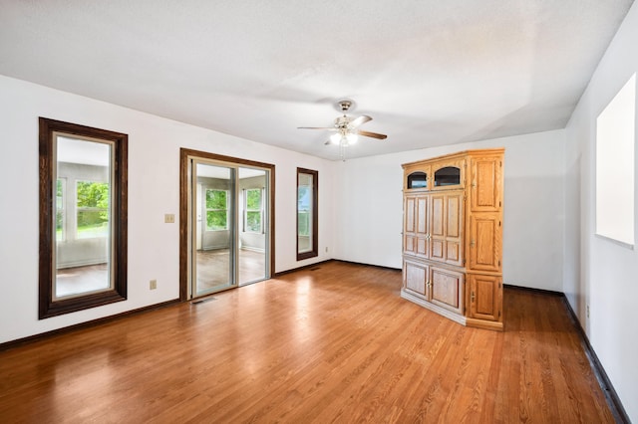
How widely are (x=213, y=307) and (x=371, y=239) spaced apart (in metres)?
3.89

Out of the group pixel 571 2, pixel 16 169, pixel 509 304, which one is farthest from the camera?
pixel 509 304

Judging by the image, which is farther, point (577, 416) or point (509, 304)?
point (509, 304)

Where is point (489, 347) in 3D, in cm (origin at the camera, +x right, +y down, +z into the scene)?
(176, 140, 275)

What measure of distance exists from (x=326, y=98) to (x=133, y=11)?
1.84m

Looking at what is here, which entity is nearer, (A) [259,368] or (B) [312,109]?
(A) [259,368]

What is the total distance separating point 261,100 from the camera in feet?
10.2

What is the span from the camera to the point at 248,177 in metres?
7.54

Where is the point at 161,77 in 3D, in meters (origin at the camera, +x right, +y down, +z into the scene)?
(-1.53, -1.31, 2.59)

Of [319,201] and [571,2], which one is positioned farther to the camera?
[319,201]

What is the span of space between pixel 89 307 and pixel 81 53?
2.72 m

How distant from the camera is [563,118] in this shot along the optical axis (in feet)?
12.4

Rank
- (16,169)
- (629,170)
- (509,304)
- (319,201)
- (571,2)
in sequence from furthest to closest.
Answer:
(319,201)
(509,304)
(16,169)
(629,170)
(571,2)

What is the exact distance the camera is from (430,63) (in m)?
2.31

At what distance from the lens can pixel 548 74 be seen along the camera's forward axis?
8.21 feet

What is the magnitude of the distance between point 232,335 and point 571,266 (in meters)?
4.64

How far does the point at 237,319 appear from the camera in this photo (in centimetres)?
338

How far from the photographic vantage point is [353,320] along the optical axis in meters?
3.36

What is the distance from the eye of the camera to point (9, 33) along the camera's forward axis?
1.96m

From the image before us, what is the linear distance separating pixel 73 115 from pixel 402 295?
16.3 feet

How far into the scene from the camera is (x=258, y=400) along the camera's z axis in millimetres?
1968

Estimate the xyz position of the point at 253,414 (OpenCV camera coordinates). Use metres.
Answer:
(-0.45, 1.40, 1.83)

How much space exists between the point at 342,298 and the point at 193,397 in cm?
258
